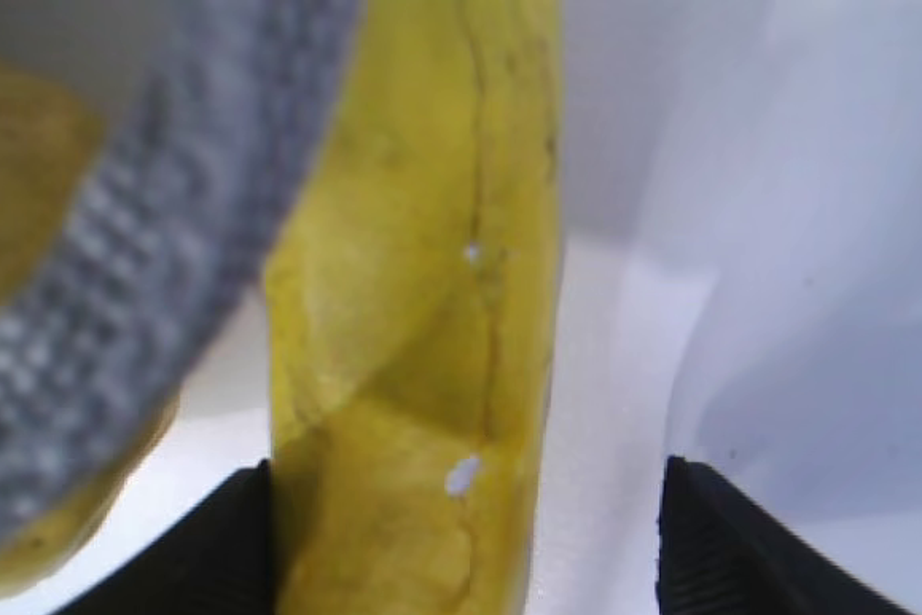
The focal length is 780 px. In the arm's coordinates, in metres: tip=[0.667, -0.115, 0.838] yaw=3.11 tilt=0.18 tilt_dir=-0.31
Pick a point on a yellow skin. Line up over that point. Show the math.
Yellow skin: pixel (414, 270)
Spot straight below the gripper: (465, 517)
Offset right in the image: about -0.003 m
Offset up in the image: about 0.044 m
Image right, in the arm's axes = (cos(yaw), sin(yaw)) = (cos(3.11), sin(3.11)) = (-1.000, 0.032)
Image up, in the arm's axes = (-sin(yaw), cos(yaw)) = (-0.032, -1.000)
Move = offset right * image right + offset up * image up = -0.003 * (-1.000, 0.032) + 0.044 * (-0.032, -1.000) = (0.002, -0.044) m
New position = tip + move = (0.667, -0.115) + (0.002, -0.044) = (0.669, -0.159) m
Distance to move = sqrt(0.002^2 + (-0.044)^2) = 0.044 m
Lined up already (within 0.02 m)? 0.044 >= 0.02, so no
